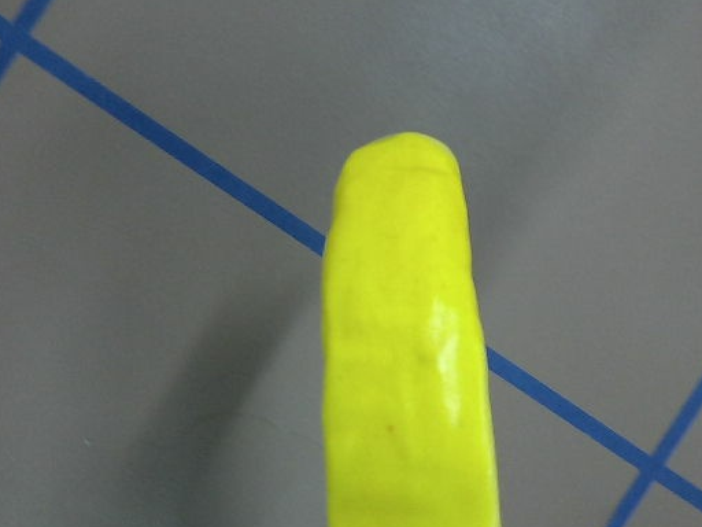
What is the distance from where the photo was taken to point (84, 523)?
0.327 meters

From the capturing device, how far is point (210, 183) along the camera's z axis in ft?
1.061

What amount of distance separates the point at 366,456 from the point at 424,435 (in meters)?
0.013

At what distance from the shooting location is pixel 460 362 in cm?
12.8

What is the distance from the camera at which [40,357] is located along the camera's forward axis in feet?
1.059

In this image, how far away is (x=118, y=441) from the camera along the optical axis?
326 mm

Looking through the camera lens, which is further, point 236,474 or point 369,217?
point 236,474

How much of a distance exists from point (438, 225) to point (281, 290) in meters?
0.196

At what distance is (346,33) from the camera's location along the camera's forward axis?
324mm

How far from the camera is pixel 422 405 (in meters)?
0.124

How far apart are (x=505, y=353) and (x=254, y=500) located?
152mm

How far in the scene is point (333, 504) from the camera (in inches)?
5.13

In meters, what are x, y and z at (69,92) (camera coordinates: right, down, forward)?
(-0.140, -0.085, 0.319)

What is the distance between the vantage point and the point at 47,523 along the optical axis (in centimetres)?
32.6

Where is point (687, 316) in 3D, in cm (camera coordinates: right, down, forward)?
(18.1, 2.8, 33.6)

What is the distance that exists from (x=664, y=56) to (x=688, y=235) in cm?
9.5

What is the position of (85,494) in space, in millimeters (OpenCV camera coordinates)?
(-136, 119, 326)

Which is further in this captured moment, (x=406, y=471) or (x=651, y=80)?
(x=651, y=80)

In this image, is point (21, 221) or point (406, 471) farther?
point (21, 221)

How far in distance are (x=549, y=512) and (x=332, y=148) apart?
0.225 m

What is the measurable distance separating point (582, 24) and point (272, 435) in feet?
0.880
